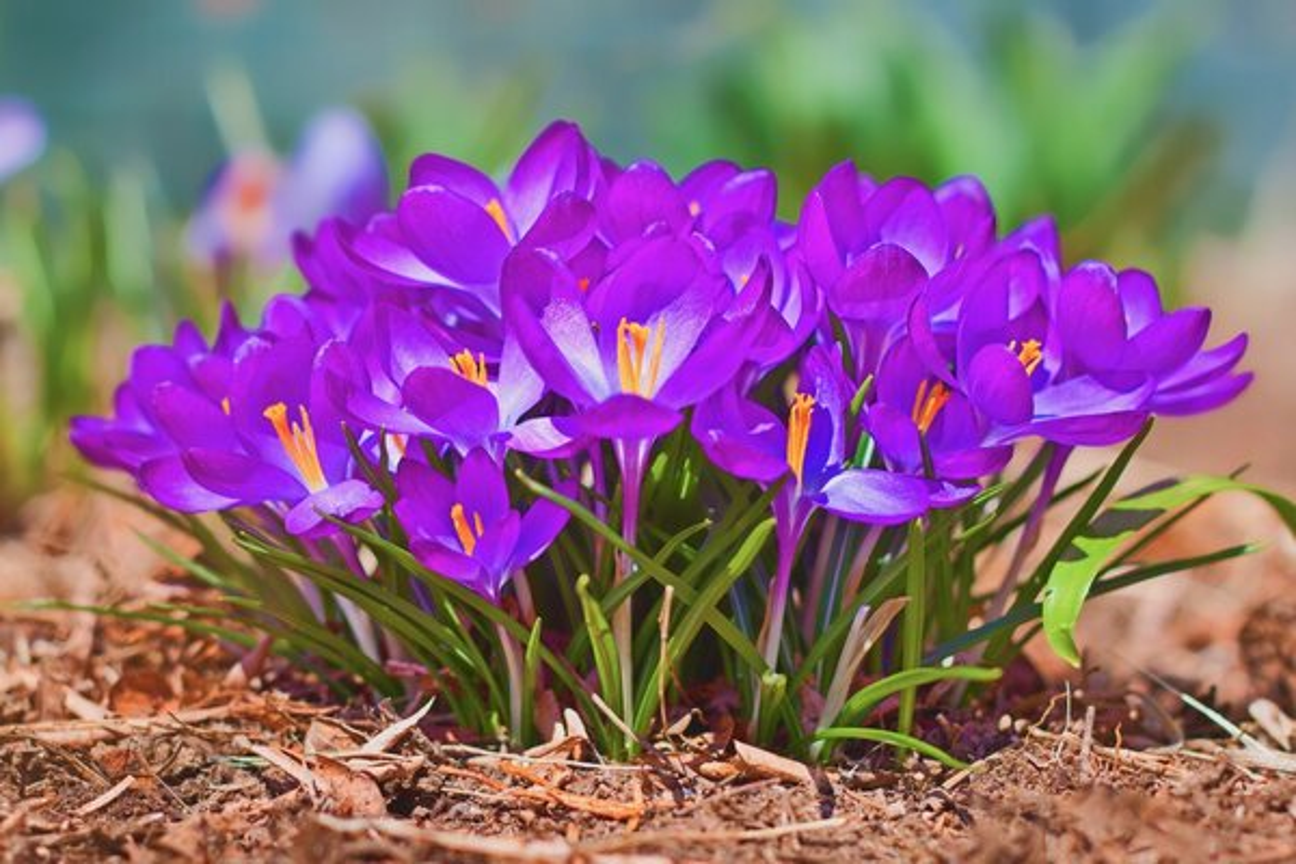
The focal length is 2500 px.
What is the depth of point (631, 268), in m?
0.50
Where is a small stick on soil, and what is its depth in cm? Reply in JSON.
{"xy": [709, 834], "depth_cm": 49.8}
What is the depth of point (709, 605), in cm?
50.9
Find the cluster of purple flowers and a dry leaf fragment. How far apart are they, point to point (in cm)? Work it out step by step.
Cluster of purple flowers: pixel (651, 357), depth ≈ 49.7 cm
Dry leaf fragment: pixel (770, 765), depth ≈ 52.7 cm
Gap in the image plane ≈ 8.9 cm
Depth gap = 52.7 − 49.7 = 3.0 cm
Straight-line distance = √(gap in the image plane² + depth gap²) = √(8.9² + 3.0²) = 9.4 cm
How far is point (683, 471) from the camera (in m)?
0.54
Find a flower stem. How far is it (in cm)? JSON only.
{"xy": [627, 564], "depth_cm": 51.9}
